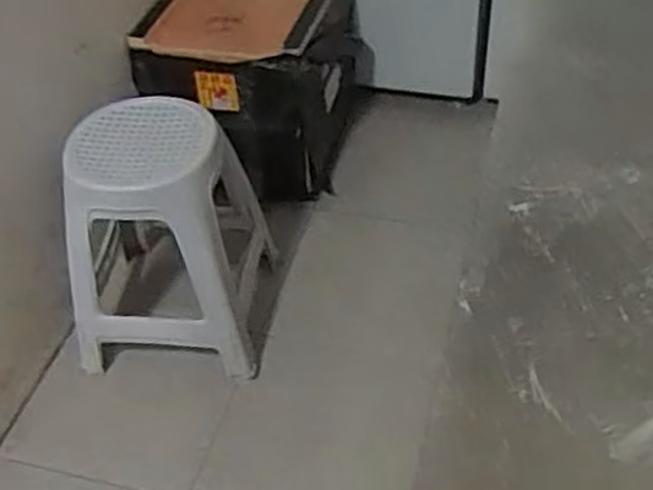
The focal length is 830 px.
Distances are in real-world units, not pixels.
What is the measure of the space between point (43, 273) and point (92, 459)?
1.210ft

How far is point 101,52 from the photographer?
1.77 meters

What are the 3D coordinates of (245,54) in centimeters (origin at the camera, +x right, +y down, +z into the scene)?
(-16.5, -38.9, 169.6)

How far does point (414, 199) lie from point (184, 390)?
82.4 cm

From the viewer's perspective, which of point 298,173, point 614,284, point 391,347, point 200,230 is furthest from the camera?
point 298,173

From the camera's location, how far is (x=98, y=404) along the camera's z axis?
1.60 m

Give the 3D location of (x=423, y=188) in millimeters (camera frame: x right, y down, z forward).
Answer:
(245, -144, 2119)

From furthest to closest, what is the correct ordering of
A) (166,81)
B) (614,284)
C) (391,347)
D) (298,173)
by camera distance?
(298,173) > (166,81) > (391,347) > (614,284)

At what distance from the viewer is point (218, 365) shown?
5.265 feet

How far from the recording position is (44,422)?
1.55 meters

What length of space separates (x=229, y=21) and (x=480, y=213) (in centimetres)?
115.3

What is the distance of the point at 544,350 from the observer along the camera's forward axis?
0.67 metres

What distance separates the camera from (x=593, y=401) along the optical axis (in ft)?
2.11

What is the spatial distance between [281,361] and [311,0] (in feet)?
2.43

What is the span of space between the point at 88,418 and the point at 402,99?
112.9 centimetres

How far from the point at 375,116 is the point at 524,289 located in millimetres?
1489

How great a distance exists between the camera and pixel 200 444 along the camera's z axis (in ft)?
5.22

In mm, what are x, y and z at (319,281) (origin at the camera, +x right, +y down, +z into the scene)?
(-15, 72, 1664)

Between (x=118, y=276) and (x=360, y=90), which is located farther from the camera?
(x=360, y=90)

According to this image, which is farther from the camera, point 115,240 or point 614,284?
point 115,240

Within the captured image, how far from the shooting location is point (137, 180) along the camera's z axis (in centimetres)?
136.6

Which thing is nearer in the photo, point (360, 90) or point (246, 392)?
point (246, 392)

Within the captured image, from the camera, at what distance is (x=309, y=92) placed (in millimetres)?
1770
